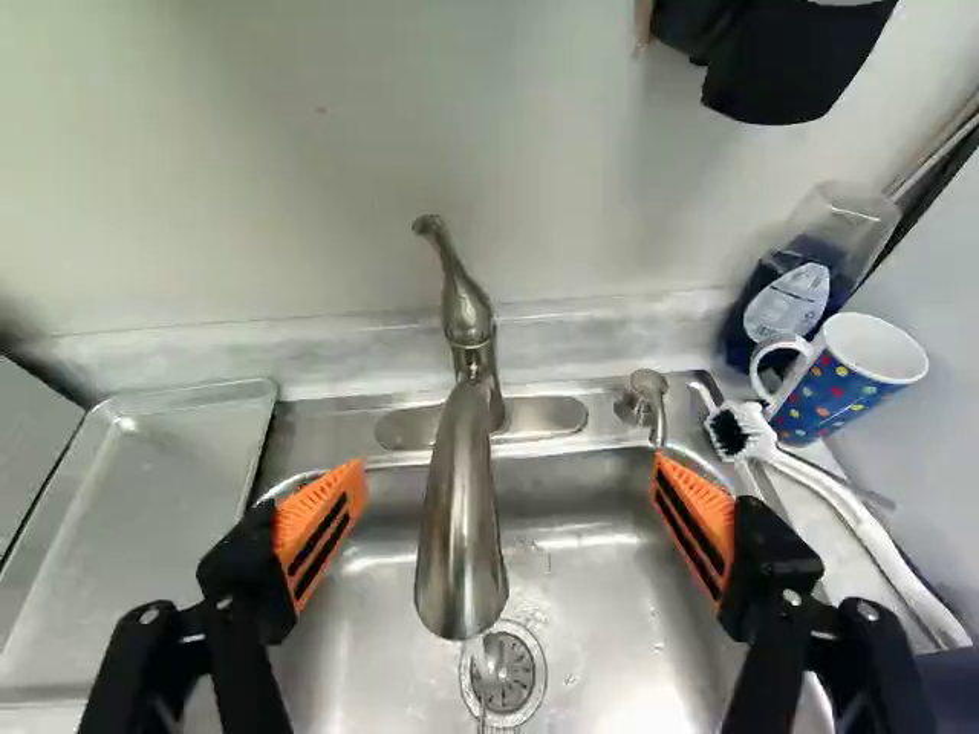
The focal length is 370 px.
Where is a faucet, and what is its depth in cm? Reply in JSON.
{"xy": [461, 572], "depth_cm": 18.3}
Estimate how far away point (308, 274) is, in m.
0.388
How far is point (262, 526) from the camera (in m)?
0.121
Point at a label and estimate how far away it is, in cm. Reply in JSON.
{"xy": [790, 306], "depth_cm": 37.9}
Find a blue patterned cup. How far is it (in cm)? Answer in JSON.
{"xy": [861, 358], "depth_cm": 34.1}
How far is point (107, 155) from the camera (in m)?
0.278
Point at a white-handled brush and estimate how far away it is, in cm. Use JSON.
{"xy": [739, 431], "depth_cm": 39.8}
